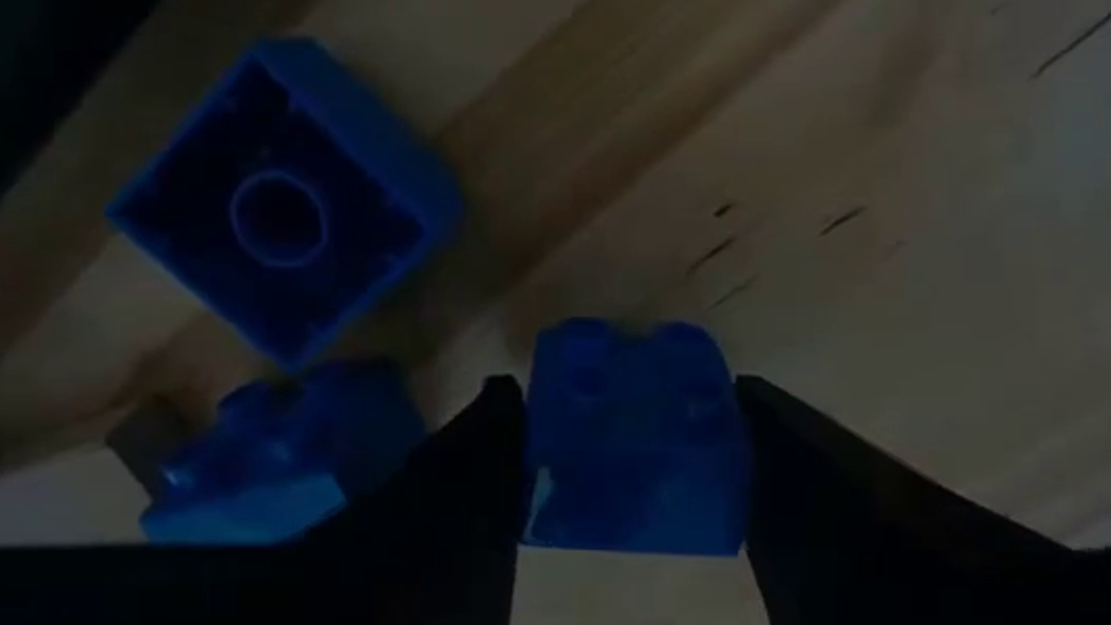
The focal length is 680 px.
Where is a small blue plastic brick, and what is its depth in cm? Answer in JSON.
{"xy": [290, 207], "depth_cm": 9.2}
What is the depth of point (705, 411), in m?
0.093
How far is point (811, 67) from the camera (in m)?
0.100
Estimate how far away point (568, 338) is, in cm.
11.0
